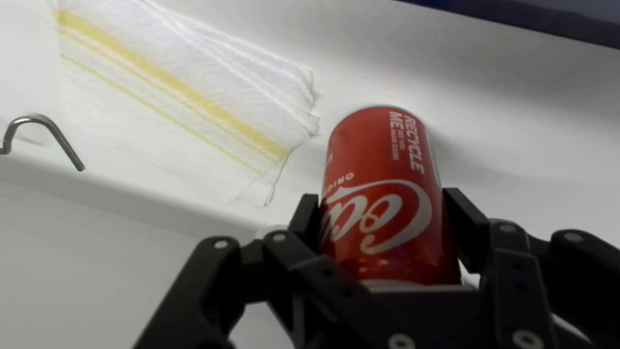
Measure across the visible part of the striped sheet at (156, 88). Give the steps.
Real size ~ 15.4 cm
Endpoints: (58, 45), (295, 149)
Size in the image = sqrt((295 - 58)**2 + (149 - 45)**2) = 259 px
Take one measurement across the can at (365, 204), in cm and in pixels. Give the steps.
Real size ~ 5.2 cm
Endpoints: (323, 214), (441, 189)
Size in the image = sqrt((441 - 323)**2 + (214 - 189)**2) = 121 px
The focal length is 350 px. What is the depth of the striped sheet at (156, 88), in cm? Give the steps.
Distance from the camera = focal length * real size / size in the image = 350 * 15.4 / 259 = 20.8 cm
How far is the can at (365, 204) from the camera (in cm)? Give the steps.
Distance from the camera = focal length * real size / size in the image = 350 * 5.2 / 121 = 15.0 cm
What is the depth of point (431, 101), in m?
0.17
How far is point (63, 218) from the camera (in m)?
0.41
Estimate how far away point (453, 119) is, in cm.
17.9
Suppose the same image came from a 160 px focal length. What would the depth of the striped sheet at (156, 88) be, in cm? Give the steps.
Distance from the camera = focal length * real size / size in the image = 160 * 15.4 / 259 = 9.5 cm
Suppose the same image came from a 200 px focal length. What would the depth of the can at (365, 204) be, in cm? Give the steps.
Distance from the camera = focal length * real size / size in the image = 200 * 5.2 / 121 = 8.6 cm
